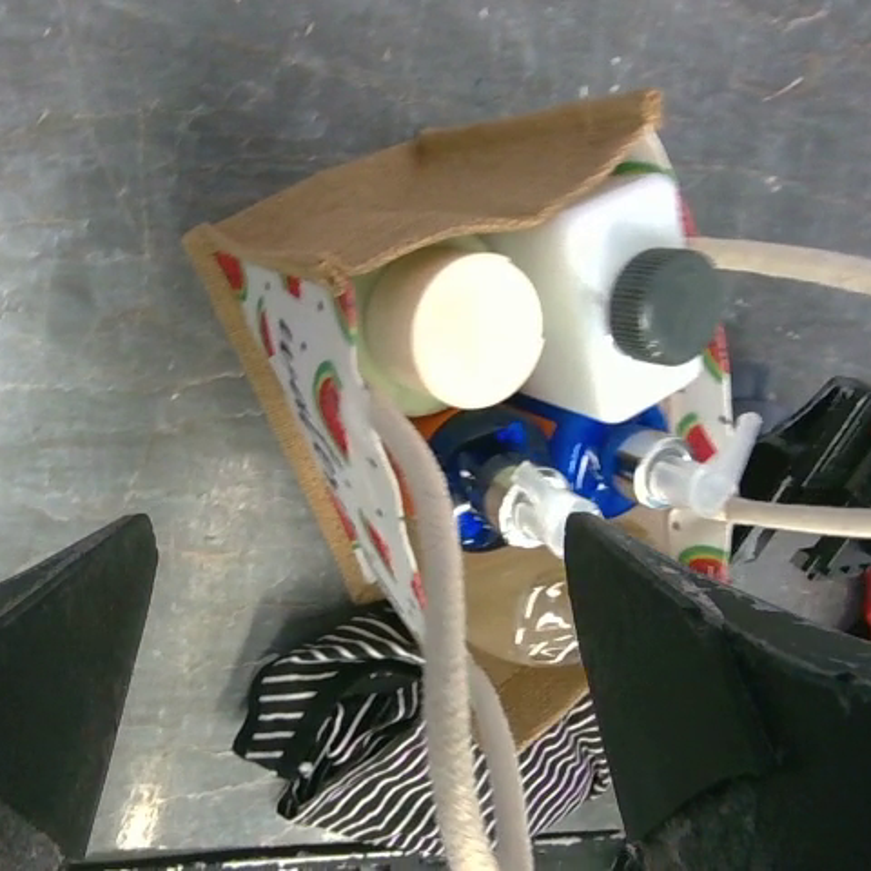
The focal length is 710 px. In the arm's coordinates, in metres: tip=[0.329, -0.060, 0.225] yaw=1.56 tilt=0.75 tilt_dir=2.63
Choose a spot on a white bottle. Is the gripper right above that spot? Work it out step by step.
White bottle: pixel (632, 300)
Going straight down, the gripper lands at: (180, 379)
Offset right in the picture ≈ 0.105 m
Offset up in the picture ≈ 0.042 m
Picture right, in the arm's axes = (cos(yaw), sin(yaw)) = (cos(1.56), sin(1.56)) = (0.011, 1.000)
Picture up, in the arm's axes = (-sin(yaw), cos(yaw)) = (-1.000, 0.011)
Move = offset right × picture right + offset up × picture up = 0.105 × (0.011, 1.000) + 0.042 × (-1.000, 0.011) = (-0.041, 0.105) m
New position = tip + move = (0.329, -0.060) + (-0.041, 0.105) = (0.288, 0.045) m
Distance to move = √((-0.041)² + 0.105²) = 0.113 m
Lined up (within 0.02 m)? 0.113 ≥ 0.02, so no
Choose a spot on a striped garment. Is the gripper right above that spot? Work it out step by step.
Striped garment: pixel (332, 724)
Going straight down, the gripper lands at: (180, 379)
Offset right in the picture ≈ 0.059 m
Offset up in the picture ≈ -0.180 m
Picture right, in the arm's axes = (cos(yaw), sin(yaw)) = (cos(1.56), sin(1.56)) = (0.011, 1.000)
Picture up, in the arm's axes = (-sin(yaw), cos(yaw)) = (-1.000, 0.011)
Move = offset right × picture right + offset up × picture up = 0.059 × (0.011, 1.000) + (-0.180) × (-1.000, 0.011) = (0.181, 0.057) m
New position = tip + move = (0.329, -0.060) + (0.181, 0.057) = (0.510, -0.003) m
Distance to move = √(0.181² + 0.057²) = 0.190 m
Lined up (within 0.02 m)? 0.190 ≥ 0.02, so no
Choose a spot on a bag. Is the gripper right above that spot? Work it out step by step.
Bag: pixel (276, 264)
Going straight down, the gripper lands at: (180, 379)
Offset right in the picture ≈ 0.013 m
Offset up in the picture ≈ 0.053 m
Picture right, in the arm's axes = (cos(yaw), sin(yaw)) = (cos(1.56), sin(1.56)) = (0.011, 1.000)
Picture up, in the arm's axes = (-sin(yaw), cos(yaw)) = (-1.000, 0.011)
Move = offset right × picture right + offset up × picture up = 0.013 × (0.011, 1.000) + 0.053 × (-1.000, 0.011) = (-0.053, 0.014) m
New position = tip + move = (0.329, -0.060) + (-0.053, 0.014) = (0.276, -0.046) m
Distance to move = √((-0.053)² + 0.014²) = 0.055 m
Lined up (within 0.02 m)? 0.055 ≥ 0.02, so no
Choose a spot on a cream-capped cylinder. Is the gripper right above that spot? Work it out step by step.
Cream-capped cylinder: pixel (454, 322)
Going straight down, the gripper lands at: (180, 379)
Offset right in the picture ≈ 0.055 m
Offset up in the picture ≈ 0.037 m
Picture right, in the arm's axes = (cos(yaw), sin(yaw)) = (cos(1.56), sin(1.56)) = (0.011, 1.000)
Picture up, in the arm's axes = (-sin(yaw), cos(yaw)) = (-1.000, 0.011)
Move = offset right × picture right + offset up × picture up = 0.055 × (0.011, 1.000) + 0.037 × (-1.000, 0.011) = (-0.036, 0.055) m
New position = tip + move = (0.329, -0.060) + (-0.036, 0.055) = (0.293, -0.005) m
Distance to move = √((-0.036)² + 0.055²) = 0.066 m
Lined up (within 0.02 m)? 0.066 ≥ 0.02, so no
